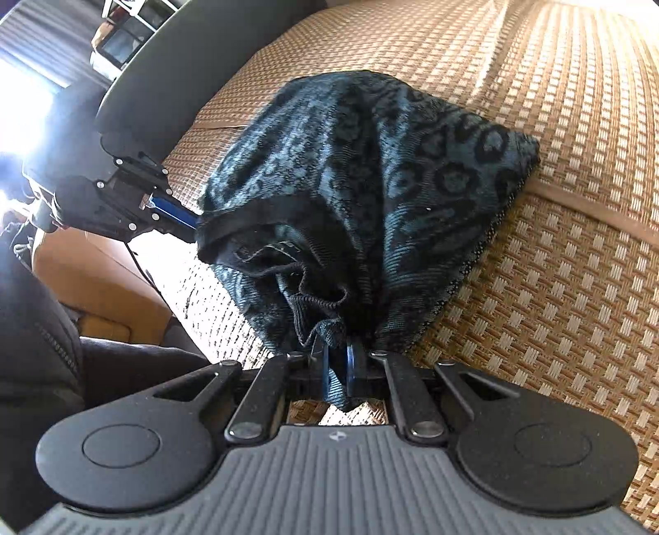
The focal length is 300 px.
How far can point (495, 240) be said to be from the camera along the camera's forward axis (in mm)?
188

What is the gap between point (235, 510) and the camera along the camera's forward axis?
0.118 feet

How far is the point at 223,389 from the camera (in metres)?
0.075

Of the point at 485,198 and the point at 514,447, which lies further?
the point at 485,198

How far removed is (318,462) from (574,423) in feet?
0.190

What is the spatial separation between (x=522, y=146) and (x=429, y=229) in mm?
100

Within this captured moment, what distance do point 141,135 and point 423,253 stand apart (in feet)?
2.042

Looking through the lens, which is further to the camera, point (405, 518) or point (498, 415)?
point (498, 415)

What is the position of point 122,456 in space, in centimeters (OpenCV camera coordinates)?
(-4.0, 3.5, 4.1)

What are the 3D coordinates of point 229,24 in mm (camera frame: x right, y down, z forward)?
(-230, -552, 474)

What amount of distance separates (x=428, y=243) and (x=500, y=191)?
0.213ft

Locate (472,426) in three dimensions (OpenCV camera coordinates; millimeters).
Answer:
(29, 32, 55)

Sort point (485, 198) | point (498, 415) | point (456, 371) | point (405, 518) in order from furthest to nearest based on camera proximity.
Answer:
point (485, 198)
point (456, 371)
point (498, 415)
point (405, 518)

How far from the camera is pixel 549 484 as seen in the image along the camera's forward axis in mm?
34

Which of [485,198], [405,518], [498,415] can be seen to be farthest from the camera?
[485,198]

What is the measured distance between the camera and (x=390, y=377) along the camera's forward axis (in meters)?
0.082

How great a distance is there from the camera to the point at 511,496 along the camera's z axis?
34mm

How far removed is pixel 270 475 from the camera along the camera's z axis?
0.045 meters

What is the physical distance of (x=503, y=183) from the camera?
0.174 metres

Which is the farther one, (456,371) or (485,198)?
(485,198)

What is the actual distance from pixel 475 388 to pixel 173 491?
0.078m

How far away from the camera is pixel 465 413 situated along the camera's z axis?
0.204 feet

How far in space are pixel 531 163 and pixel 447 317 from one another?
4.98 inches
